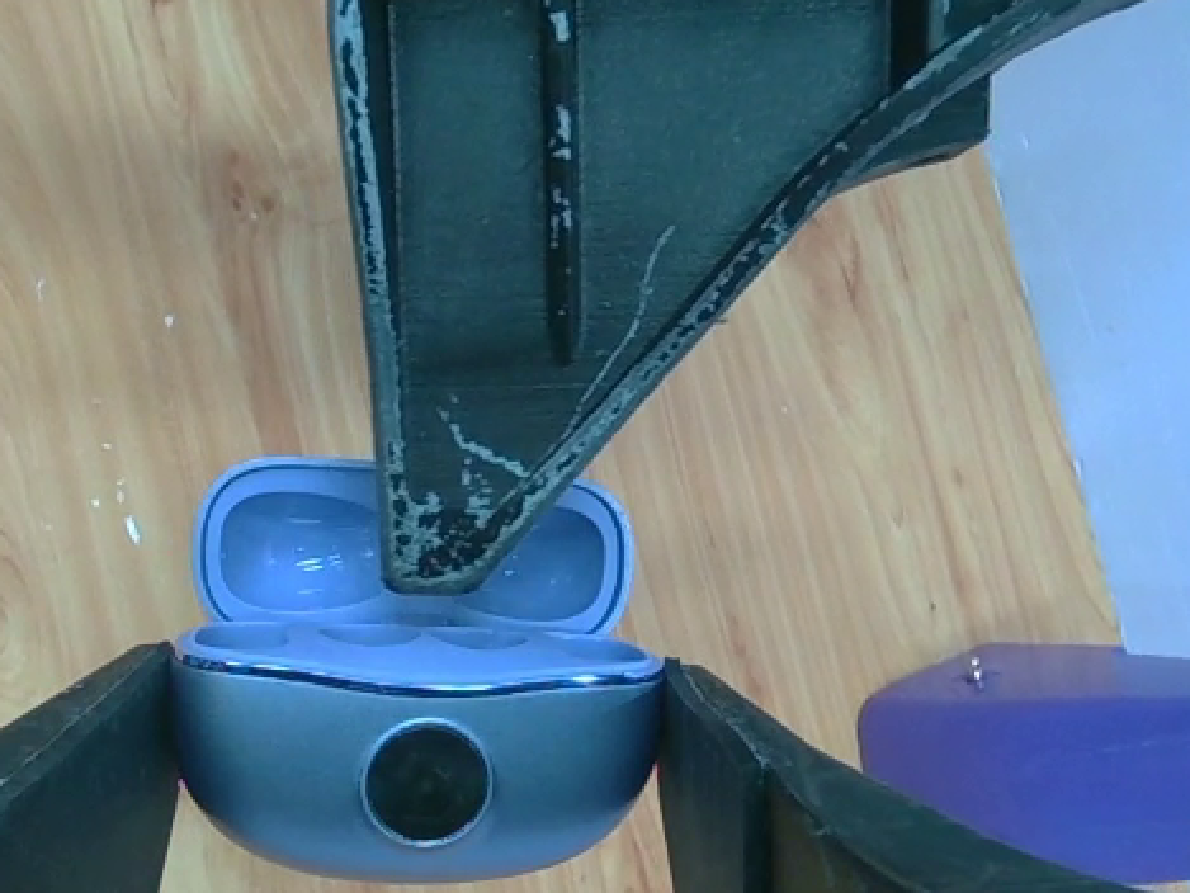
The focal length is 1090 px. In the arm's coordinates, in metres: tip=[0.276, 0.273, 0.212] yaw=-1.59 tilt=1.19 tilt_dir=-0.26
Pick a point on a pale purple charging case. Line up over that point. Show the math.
Pale purple charging case: pixel (412, 769)
Spot straight below the gripper: (417, 680)
Error right in the image ≈ -0.009 m
Error up in the image ≈ -0.012 m
Image right, in the arm's axes = (cos(yaw), sin(yaw)) = (cos(-1.59), sin(-1.59)) = (-0.019, -1.000)
Image up, in the arm's axes = (-sin(yaw), cos(yaw)) = (1.000, -0.019)
Move = error right · image right + error up · image up = -0.009 · (-0.019, -1.000) + (-0.012) · (1.000, -0.019) = (-0.012, 0.009) m
Goal = tip + move = (0.276, 0.273) + (-0.012, 0.009) = (0.264, 0.282) m
Distance to move = √((-0.012)² + 0.009²) = 0.015 m
Already lined up (within 0.02 m)? 0.015 < 0.02, so yes
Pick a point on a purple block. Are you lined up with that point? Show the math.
Purple block: pixel (1173, 759)
Spot straight below the gripper: (417, 680)
Error right in the image ≈ 0.330 m
Error up in the image ≈ -0.001 m
Image right, in the arm's axes = (cos(yaw), sin(yaw)) = (cos(-1.59), sin(-1.59)) = (-0.019, -1.000)
Image up, in the arm's axes = (-sin(yaw), cos(yaw)) = (1.000, -0.019)
Move = error right · image right + error up · image up = 0.330 · (-0.019, -1.000) + (-0.001) · (1.000, -0.019) = (-0.007, -0.330) m
Goal = tip + move = (0.276, 0.273) + (-0.007, -0.330) = (0.269, -0.057) m
Distance to move = √((-0.007)² + (-0.330)²) = 0.330 m
Lined up (within 0.02 m)? 0.330 ≥ 0.02, so no
